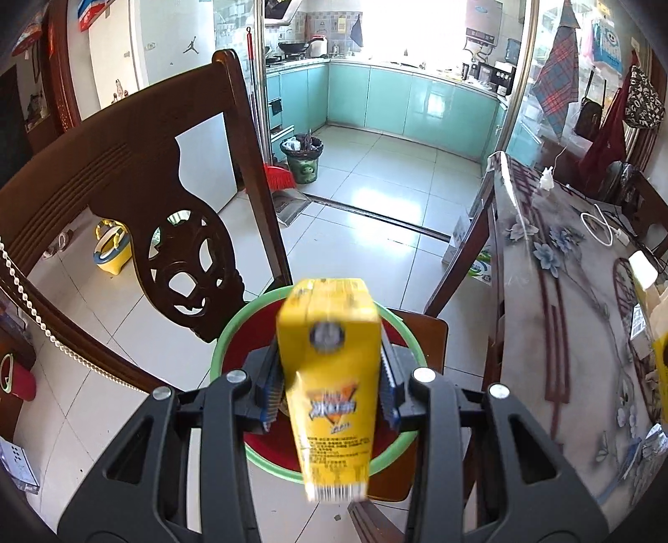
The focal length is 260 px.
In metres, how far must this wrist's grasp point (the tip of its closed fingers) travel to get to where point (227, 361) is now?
0.21

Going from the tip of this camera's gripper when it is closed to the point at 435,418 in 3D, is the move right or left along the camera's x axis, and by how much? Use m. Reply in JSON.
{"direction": "right", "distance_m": 0.028}

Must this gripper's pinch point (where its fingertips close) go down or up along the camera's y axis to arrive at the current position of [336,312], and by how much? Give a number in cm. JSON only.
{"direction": "up", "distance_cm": 1.8}

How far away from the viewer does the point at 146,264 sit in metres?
0.25

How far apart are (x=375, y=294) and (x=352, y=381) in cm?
107.8

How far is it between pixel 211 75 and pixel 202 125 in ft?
3.54

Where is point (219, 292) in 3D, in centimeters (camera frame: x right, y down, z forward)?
(-18.1, 4.7, 38.1)

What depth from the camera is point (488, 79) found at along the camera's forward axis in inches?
66.25

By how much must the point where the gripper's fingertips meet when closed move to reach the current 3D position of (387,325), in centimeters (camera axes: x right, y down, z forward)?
(6.8, 4.4, 18.2)

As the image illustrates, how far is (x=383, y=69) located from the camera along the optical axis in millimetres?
1900

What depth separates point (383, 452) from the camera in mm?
194

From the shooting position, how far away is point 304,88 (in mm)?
1851

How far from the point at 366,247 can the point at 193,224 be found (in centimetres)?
108.5

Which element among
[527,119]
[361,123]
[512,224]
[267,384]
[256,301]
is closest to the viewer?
[267,384]

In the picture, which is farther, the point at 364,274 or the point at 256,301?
the point at 364,274

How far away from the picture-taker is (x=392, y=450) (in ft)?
0.63

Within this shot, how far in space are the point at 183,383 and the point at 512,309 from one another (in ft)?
3.56

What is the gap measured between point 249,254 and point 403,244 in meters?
0.82

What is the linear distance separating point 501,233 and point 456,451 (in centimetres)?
41.6

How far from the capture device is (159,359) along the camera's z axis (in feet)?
2.87

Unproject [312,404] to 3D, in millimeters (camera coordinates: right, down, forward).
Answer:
(-8, 53, 86)

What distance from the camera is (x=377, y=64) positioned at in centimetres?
188.0

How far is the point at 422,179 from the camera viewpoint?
1.82m

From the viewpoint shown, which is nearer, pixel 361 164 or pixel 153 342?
pixel 153 342

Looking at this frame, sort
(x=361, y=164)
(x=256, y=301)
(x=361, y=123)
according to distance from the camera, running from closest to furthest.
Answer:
(x=256, y=301)
(x=361, y=164)
(x=361, y=123)

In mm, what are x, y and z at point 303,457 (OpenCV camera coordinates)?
(-13, 88, 91)

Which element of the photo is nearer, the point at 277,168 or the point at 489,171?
the point at 489,171
